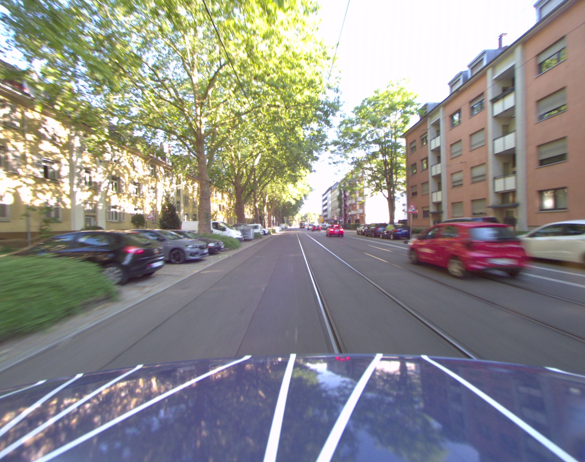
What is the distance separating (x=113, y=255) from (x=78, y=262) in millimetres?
800

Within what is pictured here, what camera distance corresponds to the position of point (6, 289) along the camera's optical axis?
152 inches

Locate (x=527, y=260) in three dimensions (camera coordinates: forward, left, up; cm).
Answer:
(548, -504, -63)

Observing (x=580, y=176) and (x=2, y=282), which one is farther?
(x=580, y=176)

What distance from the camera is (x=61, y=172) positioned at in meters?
19.4

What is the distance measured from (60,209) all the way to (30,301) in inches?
808

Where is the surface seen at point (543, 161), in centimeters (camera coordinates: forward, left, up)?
(1594, -1583, 441)

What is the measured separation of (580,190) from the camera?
13.8 metres

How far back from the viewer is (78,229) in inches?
817

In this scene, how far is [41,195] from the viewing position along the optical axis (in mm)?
17876

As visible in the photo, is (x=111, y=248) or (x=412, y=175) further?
(x=412, y=175)

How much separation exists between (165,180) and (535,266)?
3868cm

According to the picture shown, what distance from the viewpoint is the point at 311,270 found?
366 inches

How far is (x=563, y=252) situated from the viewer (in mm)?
8163

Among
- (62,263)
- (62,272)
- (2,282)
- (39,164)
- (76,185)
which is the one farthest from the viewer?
(76,185)

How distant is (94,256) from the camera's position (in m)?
6.48

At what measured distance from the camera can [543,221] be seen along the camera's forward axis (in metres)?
15.9

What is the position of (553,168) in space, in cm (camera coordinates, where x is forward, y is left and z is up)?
(1516, -1562, 374)

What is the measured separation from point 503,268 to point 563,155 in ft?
50.9

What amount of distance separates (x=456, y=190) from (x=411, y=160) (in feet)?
34.1

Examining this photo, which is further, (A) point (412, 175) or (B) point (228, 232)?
(A) point (412, 175)

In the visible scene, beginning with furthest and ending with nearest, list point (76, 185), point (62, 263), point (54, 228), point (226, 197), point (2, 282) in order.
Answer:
point (226, 197) → point (76, 185) → point (54, 228) → point (62, 263) → point (2, 282)

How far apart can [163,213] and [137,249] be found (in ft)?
89.8
